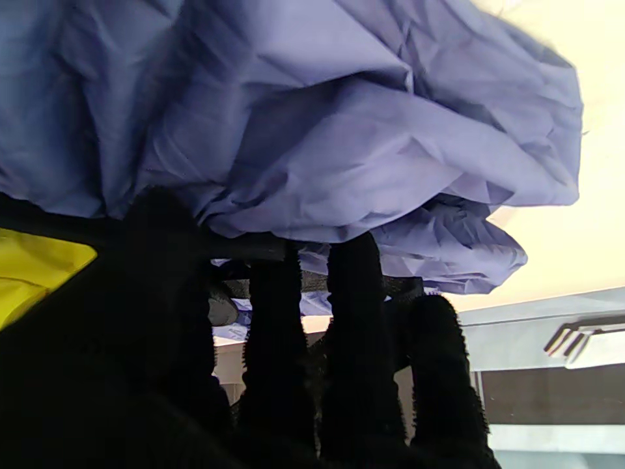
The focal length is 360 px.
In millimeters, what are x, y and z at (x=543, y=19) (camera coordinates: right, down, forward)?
(64, -60, 102)

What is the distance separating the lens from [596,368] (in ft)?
1.253

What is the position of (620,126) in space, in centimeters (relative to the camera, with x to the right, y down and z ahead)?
(12.1, -4.2, 14.4)

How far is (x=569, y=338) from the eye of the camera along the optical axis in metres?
0.401

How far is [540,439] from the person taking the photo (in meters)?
0.379

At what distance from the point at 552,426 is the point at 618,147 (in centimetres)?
34.9

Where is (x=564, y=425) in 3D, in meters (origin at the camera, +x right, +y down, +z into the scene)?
(0.264, 0.200, 0.374)

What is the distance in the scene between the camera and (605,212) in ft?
0.709

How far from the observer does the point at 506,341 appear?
16.83 inches

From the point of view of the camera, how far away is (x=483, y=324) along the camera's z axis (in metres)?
0.445

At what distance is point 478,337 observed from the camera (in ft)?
1.454

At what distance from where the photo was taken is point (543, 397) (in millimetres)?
392

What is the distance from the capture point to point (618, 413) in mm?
359
